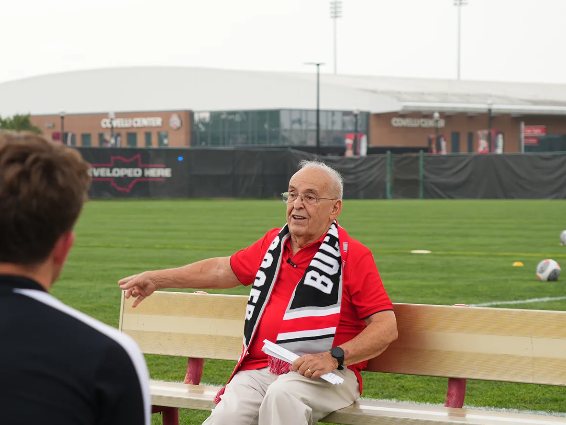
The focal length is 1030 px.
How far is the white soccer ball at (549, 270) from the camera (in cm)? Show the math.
Edge pixels: (536, 270), (560, 270)
Real span ≈ 30.5 cm
Apparent span = 560 - 536 = 24 px
Distance from the camera = focal length × real span / apparent span = 1030 × 30.5 / 24 = 1309.0 cm
